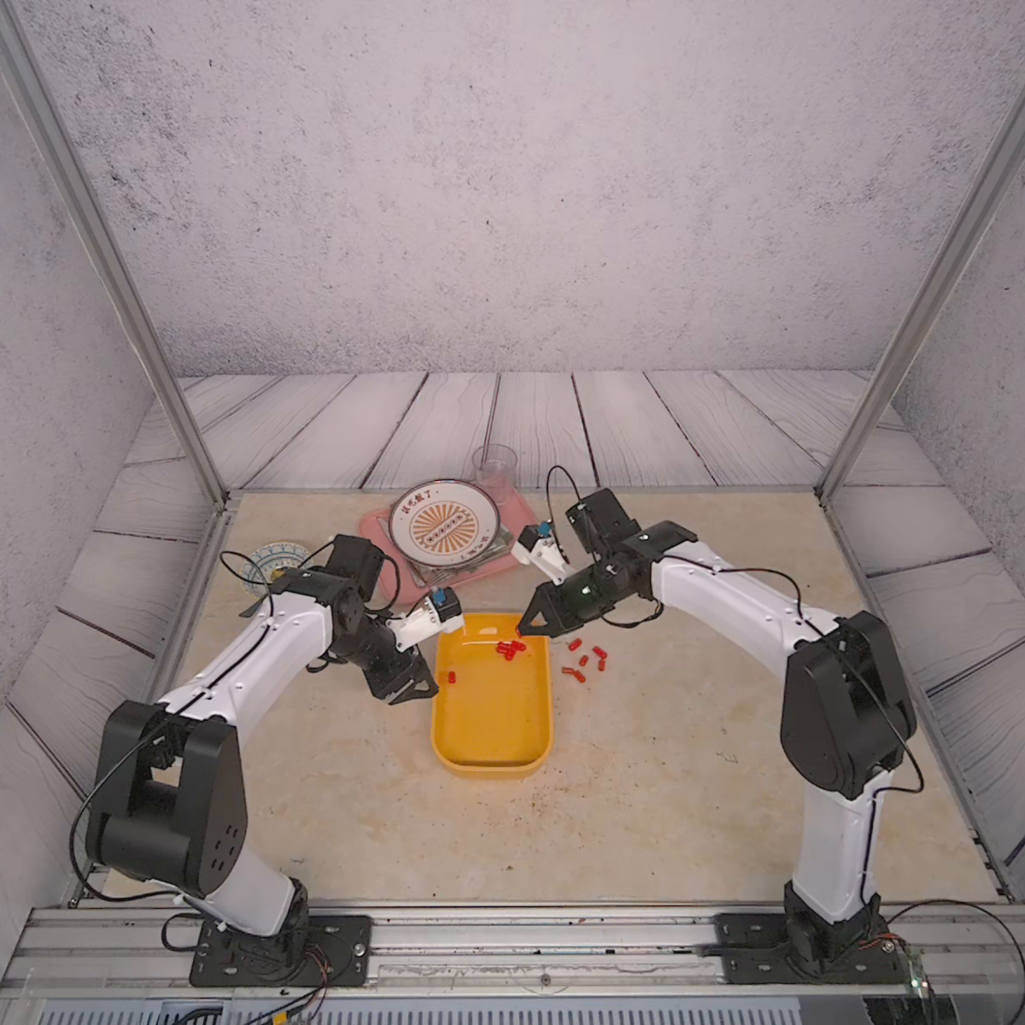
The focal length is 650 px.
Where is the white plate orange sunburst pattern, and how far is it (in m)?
(446, 523), 1.163 m
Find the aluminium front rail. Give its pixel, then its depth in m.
(948, 945), 0.759 m
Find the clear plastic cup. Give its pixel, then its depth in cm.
(494, 465), 122.1 cm
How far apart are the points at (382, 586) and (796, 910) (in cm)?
71.6
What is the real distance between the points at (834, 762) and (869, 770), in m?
0.04
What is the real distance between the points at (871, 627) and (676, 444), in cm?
71.1
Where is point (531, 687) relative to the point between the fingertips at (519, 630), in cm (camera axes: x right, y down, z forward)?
2.2, 9.5, 7.7
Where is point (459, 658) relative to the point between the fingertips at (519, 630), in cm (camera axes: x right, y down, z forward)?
-8.7, 5.9, 12.0
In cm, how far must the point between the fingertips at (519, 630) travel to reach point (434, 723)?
17.0
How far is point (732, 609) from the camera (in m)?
0.59
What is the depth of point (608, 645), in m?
1.02
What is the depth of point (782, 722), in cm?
55.2
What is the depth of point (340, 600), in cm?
64.4
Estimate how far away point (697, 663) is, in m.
1.01
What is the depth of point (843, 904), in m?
0.62
